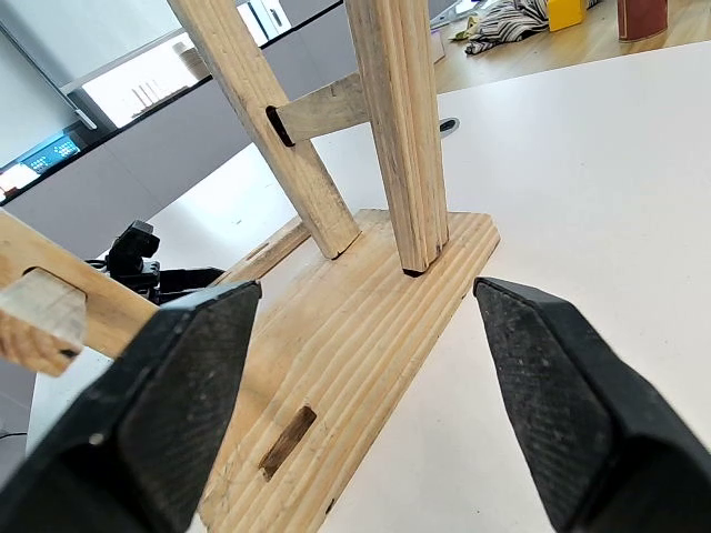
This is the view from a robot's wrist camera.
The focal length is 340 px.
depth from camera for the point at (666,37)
About 38.0 cm.
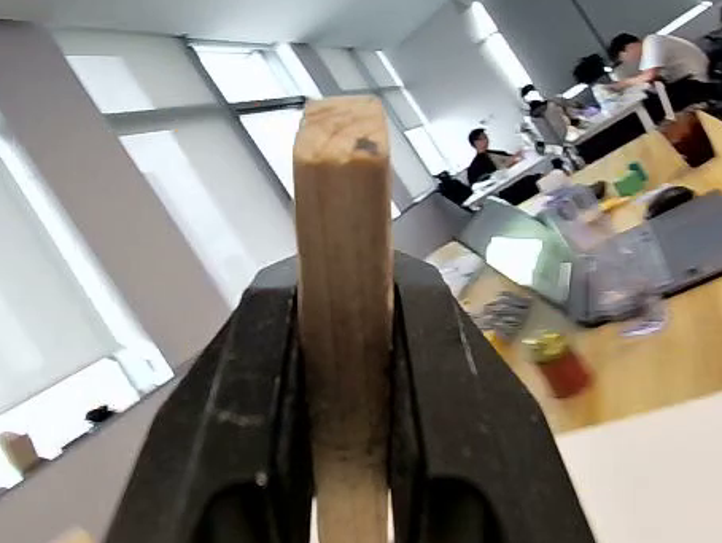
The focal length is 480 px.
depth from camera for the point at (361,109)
About 7.4 cm.
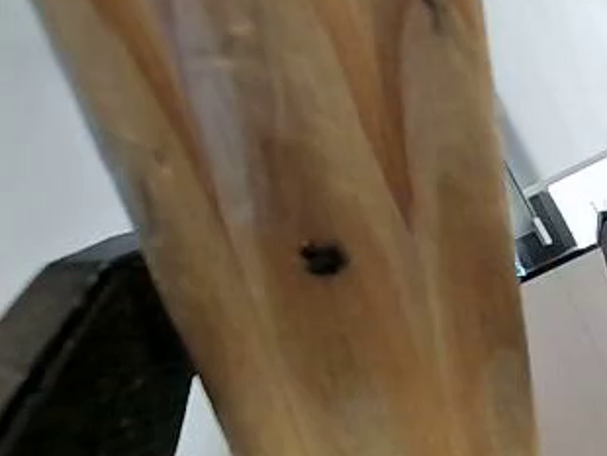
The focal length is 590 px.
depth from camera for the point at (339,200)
About 6.4 cm.
